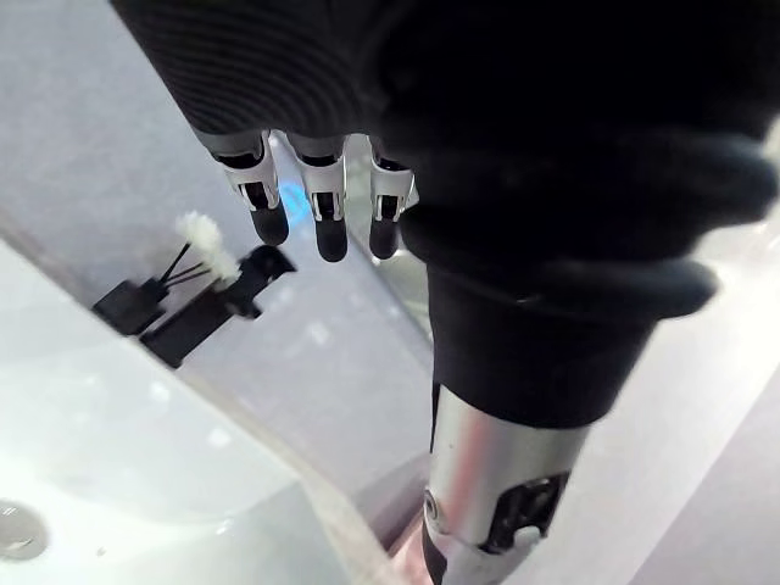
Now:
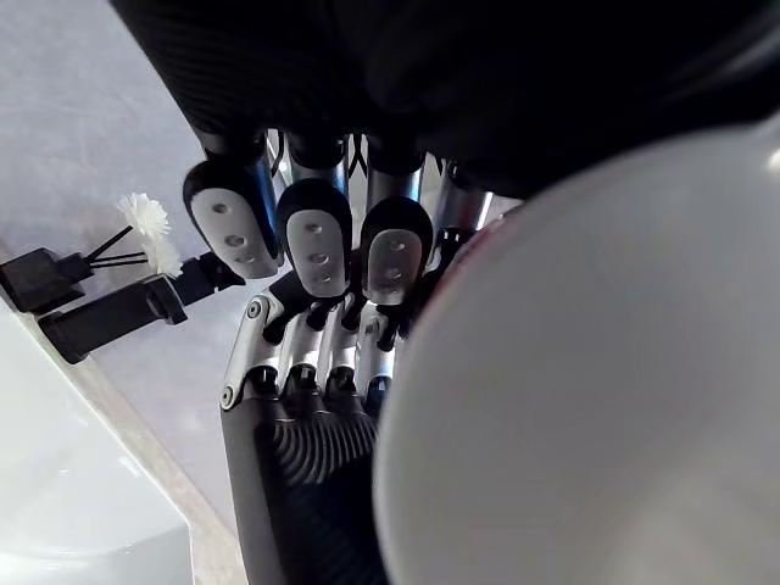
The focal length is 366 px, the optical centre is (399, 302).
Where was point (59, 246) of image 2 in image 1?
[133, 275]
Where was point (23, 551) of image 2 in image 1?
[184, 519]
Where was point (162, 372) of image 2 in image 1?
[242, 361]
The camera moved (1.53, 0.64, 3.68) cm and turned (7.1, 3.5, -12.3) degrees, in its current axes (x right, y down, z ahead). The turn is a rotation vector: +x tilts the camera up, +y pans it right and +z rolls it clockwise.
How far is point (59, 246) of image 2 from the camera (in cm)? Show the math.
Match in image 1: (133, 275)
Lens distortion: small
With the camera's turn undone = (133, 275) rotated by (-7.1, -3.5, 12.3) degrees = (108, 259)
Disparity in x = 108 - 59 = 49 px
Pixels from centre = 108 - 399 = -291 px
Depth = (focal length · move right - pixels from centre · move ahead) / disparity = (366 · 1.53 - (-291) · 3.68) / 49 = (559.98 - (-1070.88)) / 49 = 1630.86 / 49 = 33.3 cm
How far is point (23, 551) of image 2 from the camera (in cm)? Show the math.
Match in image 1: (184, 519)
Lens distortion: too large to triangulate
Depth ≈ 24.7 cm
